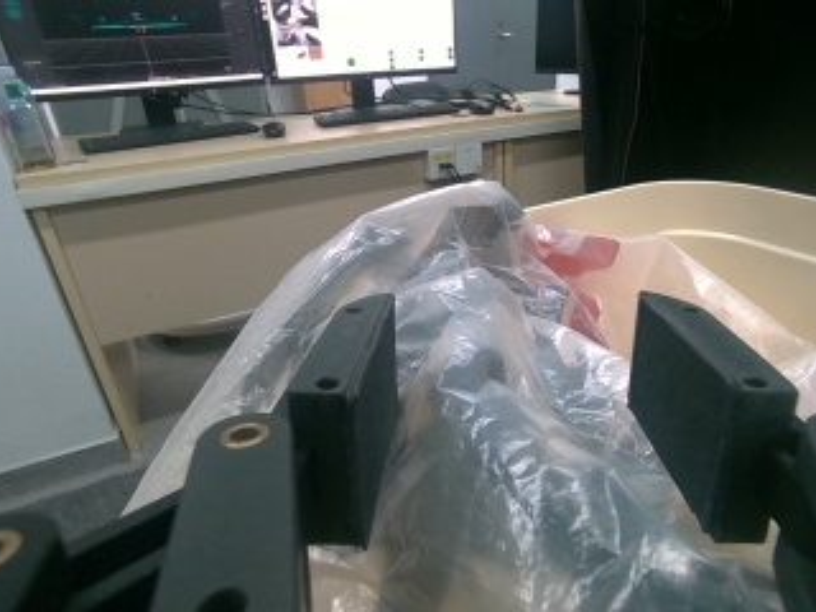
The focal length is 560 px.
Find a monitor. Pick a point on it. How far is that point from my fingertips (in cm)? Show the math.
Where the fingertips would meet: pixel (508, 342), depth ≈ 11.4 cm
Monitor: pixel (355, 42), depth ≈ 166.3 cm
Ahead = object depth - fingertip depth = 166.3 - 11.4 = 154.9 cm
Right of the fingertips ≈ -32.7 cm
Down from the fingertips ≈ -80.3 cm
Total distance = √(ahead² + right² + down²) = √(154.9² + (-32.7)² + (-80.3)²) = 177.5 cm
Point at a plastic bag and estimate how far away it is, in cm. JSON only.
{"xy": [536, 518], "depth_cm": 9.5}
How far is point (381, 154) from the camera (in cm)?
144.4
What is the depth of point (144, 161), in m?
1.236
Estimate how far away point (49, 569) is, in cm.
5.3
